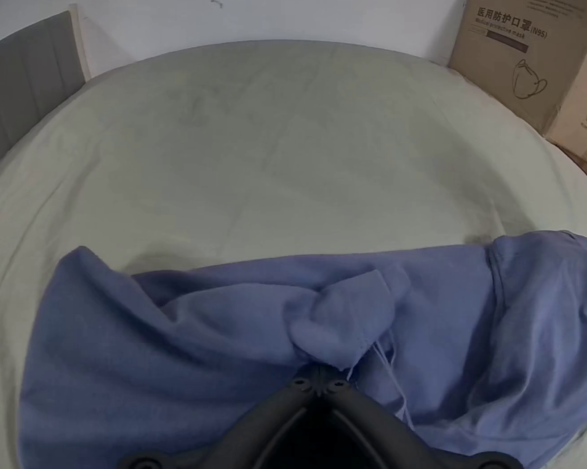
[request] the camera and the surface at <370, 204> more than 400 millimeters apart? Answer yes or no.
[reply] No
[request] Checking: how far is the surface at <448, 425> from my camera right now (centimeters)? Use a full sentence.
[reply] From the lens, the surface at <448, 425> is about 8.2 centimeters away.
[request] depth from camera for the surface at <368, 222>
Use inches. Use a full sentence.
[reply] The camera sees the surface at <368, 222> at a depth of 6.9 inches.
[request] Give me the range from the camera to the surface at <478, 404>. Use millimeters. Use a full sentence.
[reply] From the viewpoint of this photo, the surface at <478, 404> is 90 millimeters away.
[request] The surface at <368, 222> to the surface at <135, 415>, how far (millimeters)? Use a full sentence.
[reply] Going straight from the surface at <368, 222> to the surface at <135, 415> covers 186 millimeters.
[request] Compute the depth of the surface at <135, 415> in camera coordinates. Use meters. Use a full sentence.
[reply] In camera coordinates, the surface at <135, 415> has a depth of 0.087 meters.
